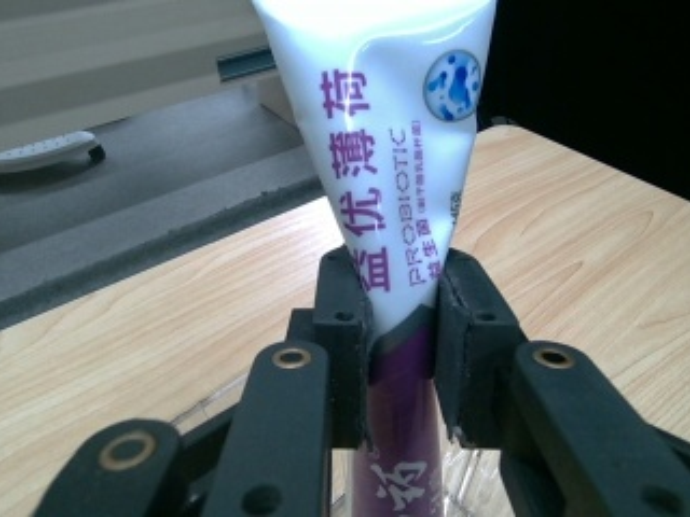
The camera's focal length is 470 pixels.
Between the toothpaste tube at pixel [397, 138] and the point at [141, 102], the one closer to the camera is the toothpaste tube at pixel [397, 138].
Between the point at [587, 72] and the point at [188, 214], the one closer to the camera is the point at [587, 72].
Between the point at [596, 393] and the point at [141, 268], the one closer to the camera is the point at [596, 393].
